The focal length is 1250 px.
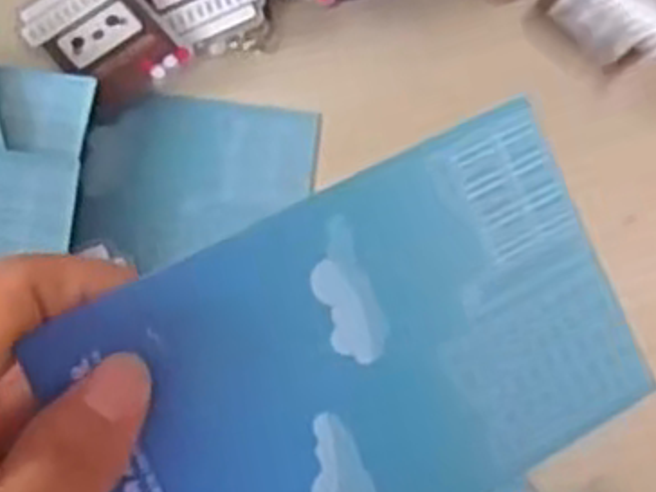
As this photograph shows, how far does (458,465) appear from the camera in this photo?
292 mm

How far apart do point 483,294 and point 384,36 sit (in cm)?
13.6

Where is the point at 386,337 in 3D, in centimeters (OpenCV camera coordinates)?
(1.3, 2.0, 28.9)

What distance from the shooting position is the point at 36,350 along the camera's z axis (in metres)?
0.26

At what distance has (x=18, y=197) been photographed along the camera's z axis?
0.35 meters

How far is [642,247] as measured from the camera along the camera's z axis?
1.239 ft

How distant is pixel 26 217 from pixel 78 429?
0.11 meters

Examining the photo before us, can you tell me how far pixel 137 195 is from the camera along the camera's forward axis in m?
0.37

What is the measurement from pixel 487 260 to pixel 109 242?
0.12m

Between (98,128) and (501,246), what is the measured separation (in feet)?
0.46

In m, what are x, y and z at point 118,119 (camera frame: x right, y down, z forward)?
(-0.065, -0.039, 0.381)

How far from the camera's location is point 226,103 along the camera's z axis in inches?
15.27

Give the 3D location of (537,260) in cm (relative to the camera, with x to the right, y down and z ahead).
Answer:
(5.0, 0.3, 30.2)

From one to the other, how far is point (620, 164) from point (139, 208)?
146mm

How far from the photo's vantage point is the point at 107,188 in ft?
1.21

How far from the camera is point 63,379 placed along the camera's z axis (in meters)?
0.26

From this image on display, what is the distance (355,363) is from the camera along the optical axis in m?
0.29

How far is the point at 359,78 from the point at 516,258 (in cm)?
11.7
